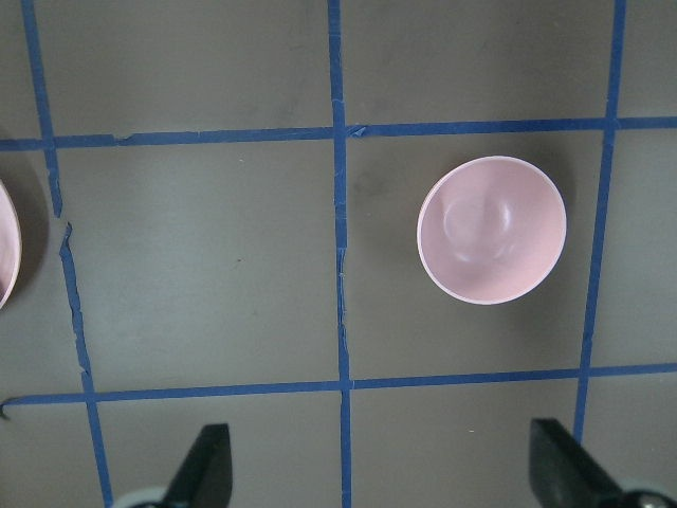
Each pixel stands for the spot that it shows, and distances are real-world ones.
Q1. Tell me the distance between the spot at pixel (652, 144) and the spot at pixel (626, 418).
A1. 271 millimetres

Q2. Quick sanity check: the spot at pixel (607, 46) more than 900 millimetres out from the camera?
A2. no

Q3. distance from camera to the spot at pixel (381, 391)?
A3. 475 millimetres

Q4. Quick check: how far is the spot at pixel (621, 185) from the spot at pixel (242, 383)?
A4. 391 millimetres

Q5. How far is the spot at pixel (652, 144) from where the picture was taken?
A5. 428 millimetres

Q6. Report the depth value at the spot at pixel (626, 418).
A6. 495 millimetres

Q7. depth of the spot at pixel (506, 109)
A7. 416 millimetres

